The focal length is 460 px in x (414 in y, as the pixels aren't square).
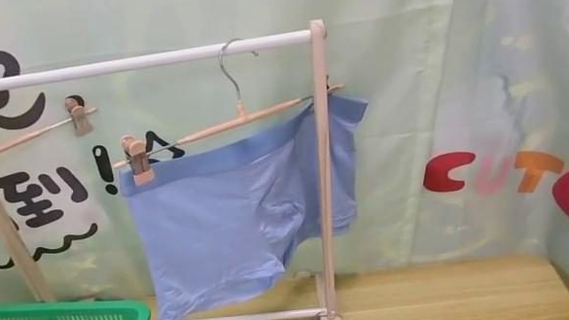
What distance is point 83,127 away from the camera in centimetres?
60.1

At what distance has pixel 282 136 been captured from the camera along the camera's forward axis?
567 millimetres

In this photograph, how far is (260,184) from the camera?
568 mm

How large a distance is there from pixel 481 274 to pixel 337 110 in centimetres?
40.8

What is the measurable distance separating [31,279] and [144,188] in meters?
0.30

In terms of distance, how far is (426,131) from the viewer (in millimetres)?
649

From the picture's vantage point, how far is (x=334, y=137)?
0.64 m

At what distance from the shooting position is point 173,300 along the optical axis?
0.51 metres

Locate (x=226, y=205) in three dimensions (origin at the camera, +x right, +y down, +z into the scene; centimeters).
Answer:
(-7.0, 6.0, 54.4)

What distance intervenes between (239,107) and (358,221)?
0.31 metres

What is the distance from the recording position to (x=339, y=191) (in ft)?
2.16

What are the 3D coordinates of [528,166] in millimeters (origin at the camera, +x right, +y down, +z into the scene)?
(354, 14, 709)

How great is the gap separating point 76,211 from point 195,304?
0.27 meters

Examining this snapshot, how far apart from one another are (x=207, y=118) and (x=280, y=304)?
34.1cm

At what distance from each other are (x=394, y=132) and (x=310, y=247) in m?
0.26

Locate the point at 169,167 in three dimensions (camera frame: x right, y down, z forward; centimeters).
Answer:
(-12.2, 0.9, 47.9)

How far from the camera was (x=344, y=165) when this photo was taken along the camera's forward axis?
2.150 feet

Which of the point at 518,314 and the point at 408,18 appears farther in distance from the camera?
the point at 518,314

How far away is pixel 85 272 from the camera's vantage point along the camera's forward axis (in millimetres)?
739
